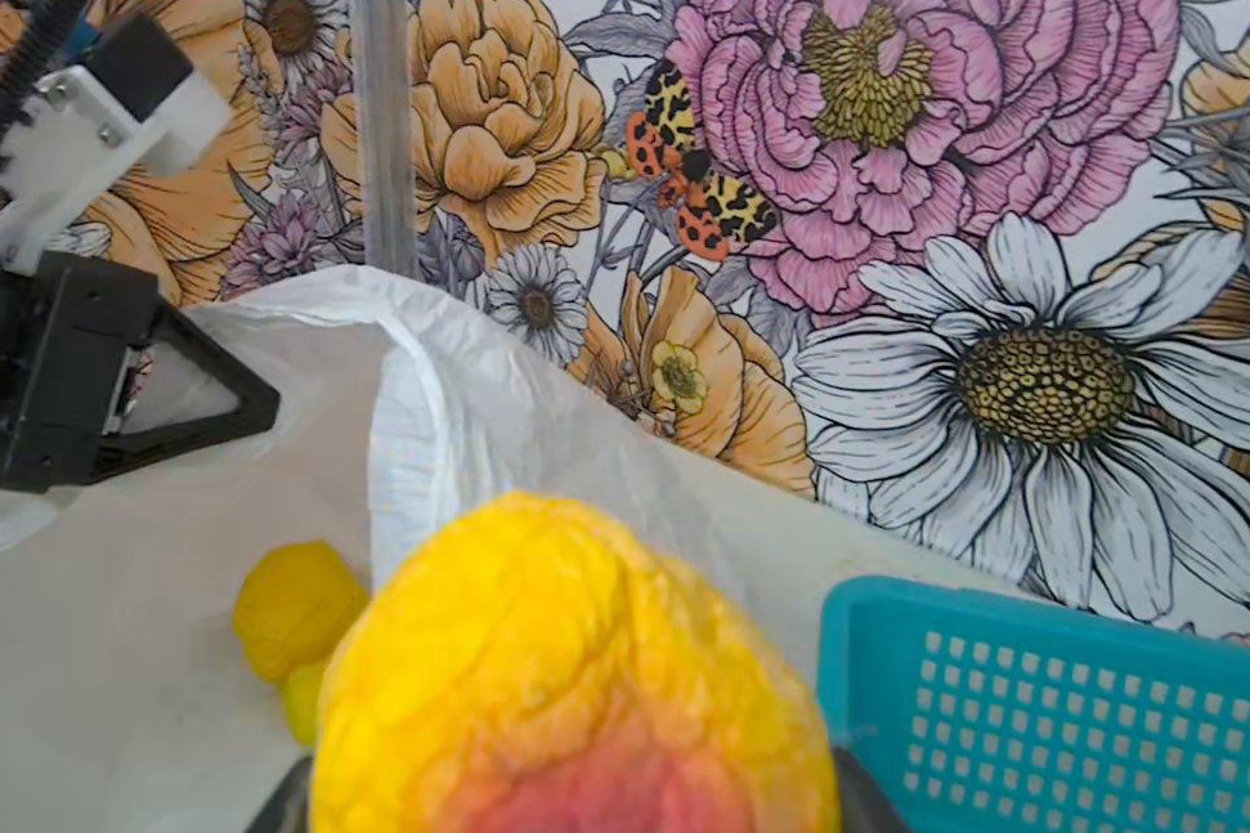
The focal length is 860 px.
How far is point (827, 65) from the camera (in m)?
0.610
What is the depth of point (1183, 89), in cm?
48.3
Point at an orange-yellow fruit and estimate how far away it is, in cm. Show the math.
Pixel: (578, 795)
Edge pixels: (316, 764), (832, 764)
Size in pixels = 832 - 316 = 516 px
Real size ≈ 4.7 cm
Depth = focal length * real size / size in pixels = 860 * 4.7 / 516 = 7.8 cm
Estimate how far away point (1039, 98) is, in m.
0.531
